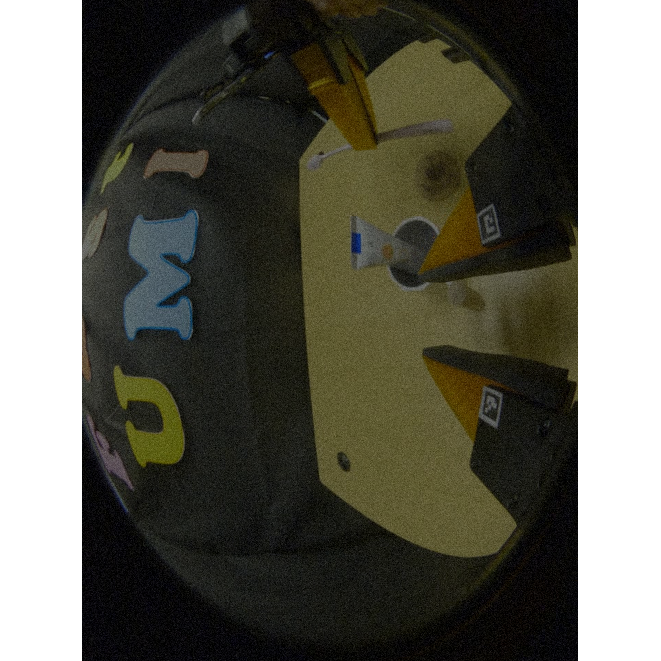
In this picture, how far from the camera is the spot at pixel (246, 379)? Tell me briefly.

0.635 m or so.

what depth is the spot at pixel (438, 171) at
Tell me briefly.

Roughly 0.248 m.

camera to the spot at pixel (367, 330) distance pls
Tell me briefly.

The camera is 0.438 m from the spot at pixel (367, 330).

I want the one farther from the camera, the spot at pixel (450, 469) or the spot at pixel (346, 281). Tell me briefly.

the spot at pixel (346, 281)

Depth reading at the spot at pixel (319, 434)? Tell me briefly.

It's about 0.633 m away.

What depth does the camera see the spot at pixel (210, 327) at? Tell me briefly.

I'd say 0.581 m.

